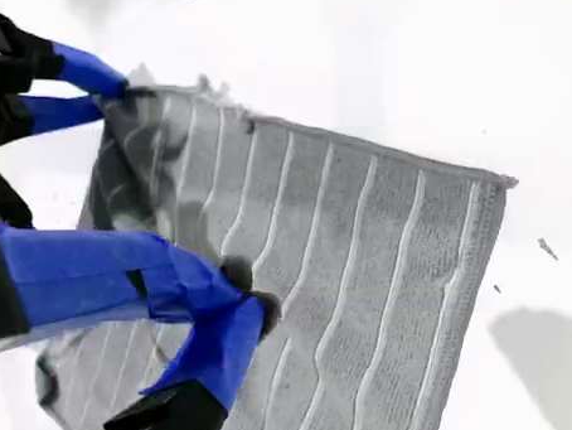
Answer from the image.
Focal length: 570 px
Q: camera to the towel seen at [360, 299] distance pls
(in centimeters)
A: The camera is 23.0cm from the towel seen at [360, 299].
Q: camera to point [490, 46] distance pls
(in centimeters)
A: The camera is 19.3cm from point [490, 46].
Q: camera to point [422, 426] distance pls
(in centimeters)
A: The camera is 22.1cm from point [422, 426].
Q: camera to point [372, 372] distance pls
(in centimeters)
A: The camera is 23.0cm from point [372, 372].
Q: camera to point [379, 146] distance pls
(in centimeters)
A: The camera is 22.1cm from point [379, 146].
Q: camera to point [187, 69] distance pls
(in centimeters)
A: The camera is 30.5cm from point [187, 69].
